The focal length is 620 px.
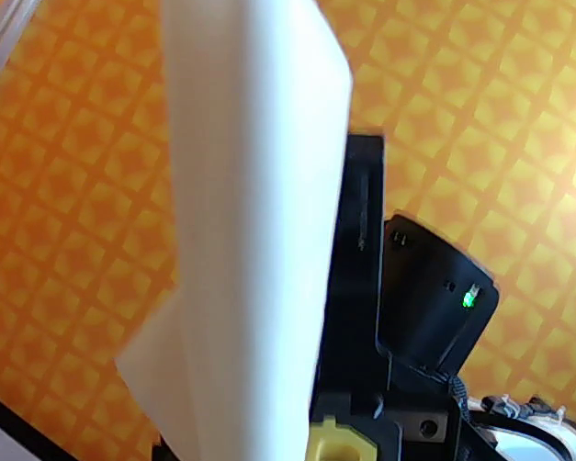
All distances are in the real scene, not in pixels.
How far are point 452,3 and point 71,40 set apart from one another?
1.686 ft

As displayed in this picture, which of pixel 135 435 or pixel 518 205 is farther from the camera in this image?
pixel 135 435

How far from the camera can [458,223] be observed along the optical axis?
0.728 meters

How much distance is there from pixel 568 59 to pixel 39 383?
84.4cm

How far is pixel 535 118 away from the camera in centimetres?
71.6

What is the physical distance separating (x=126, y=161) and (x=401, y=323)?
602 mm

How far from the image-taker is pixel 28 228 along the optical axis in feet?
2.634

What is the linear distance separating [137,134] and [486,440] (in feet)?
1.984

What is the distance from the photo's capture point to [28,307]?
80.3 centimetres

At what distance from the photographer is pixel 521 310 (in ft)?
2.348

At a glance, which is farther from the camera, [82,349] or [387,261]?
[82,349]

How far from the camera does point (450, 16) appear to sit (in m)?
0.732

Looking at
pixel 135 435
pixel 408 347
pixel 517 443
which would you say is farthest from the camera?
pixel 135 435

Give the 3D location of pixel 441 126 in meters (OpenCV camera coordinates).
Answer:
(0.190, -0.129, 0.733)

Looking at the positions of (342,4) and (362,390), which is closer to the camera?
(362,390)

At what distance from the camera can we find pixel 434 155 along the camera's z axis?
73.3 centimetres

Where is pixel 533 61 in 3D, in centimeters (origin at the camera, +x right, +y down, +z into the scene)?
(31.7, -21.9, 71.7)

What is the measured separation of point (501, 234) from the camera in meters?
0.721

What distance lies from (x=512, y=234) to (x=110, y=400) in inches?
22.18

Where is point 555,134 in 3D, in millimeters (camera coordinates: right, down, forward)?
(338, -126, 712)

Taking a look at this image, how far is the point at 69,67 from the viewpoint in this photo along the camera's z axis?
0.796 meters

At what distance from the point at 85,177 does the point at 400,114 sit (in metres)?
0.415

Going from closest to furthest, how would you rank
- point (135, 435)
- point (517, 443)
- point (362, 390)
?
point (362, 390), point (517, 443), point (135, 435)
